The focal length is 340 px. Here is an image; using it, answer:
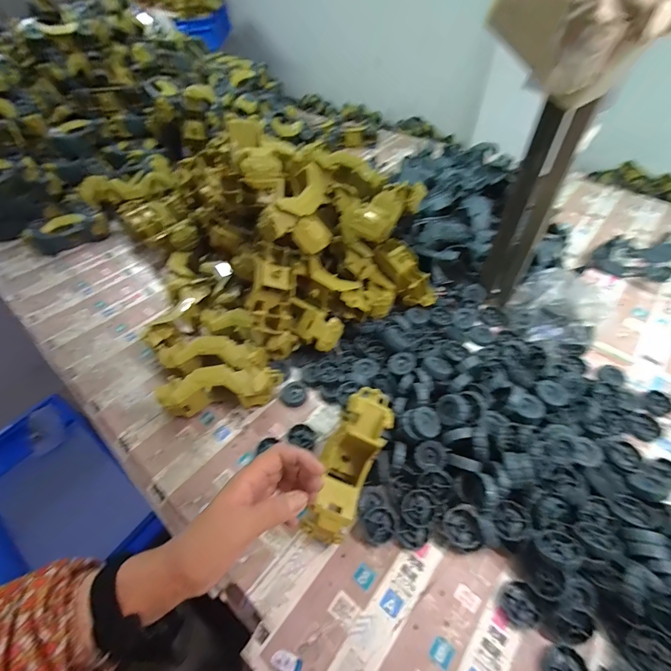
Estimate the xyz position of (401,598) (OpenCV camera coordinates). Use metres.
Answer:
(0.070, 0.280, 0.366)

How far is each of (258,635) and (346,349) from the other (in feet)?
1.220

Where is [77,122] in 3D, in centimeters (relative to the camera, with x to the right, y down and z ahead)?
(-76.3, -62.9, 101.7)

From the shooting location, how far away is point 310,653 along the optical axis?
1.121 ft

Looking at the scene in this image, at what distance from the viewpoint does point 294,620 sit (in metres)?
0.357

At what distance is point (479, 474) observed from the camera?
39.2 cm

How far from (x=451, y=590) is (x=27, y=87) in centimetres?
151.6

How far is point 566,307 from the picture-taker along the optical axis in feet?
1.879

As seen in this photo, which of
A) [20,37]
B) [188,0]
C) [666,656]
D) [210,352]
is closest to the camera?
[666,656]

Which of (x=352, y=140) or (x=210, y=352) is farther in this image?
(x=352, y=140)

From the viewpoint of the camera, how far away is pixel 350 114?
7.213ft

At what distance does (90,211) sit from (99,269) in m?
0.197

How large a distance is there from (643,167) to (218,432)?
201.2 cm

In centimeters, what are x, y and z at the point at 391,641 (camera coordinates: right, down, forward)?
(5.6, 30.7, 34.5)

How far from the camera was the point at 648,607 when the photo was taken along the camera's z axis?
0.331m

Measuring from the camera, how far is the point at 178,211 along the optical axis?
0.724 m

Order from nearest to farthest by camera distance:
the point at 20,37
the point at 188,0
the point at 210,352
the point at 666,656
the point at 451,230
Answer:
the point at 666,656, the point at 210,352, the point at 451,230, the point at 20,37, the point at 188,0

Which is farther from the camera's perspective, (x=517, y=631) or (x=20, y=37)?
(x=20, y=37)

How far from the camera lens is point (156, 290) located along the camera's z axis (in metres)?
0.730

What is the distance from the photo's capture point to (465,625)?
352mm

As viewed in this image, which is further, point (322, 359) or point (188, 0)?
point (188, 0)

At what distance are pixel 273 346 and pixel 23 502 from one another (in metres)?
1.260

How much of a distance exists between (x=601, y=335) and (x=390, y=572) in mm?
522
